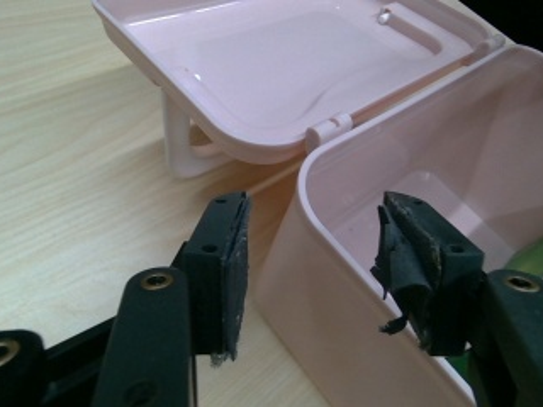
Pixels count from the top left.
range to pixel column 443, row 36: 25 cm
true distance pixel column 265, row 224 to pixel column 418, row 387: 16 cm
depth of pixel column 265, row 224: 27 cm
pixel column 253, row 50 camera depth: 23 cm
farthest of pixel column 192, row 195 and pixel column 272, row 104: Pixel column 192, row 195
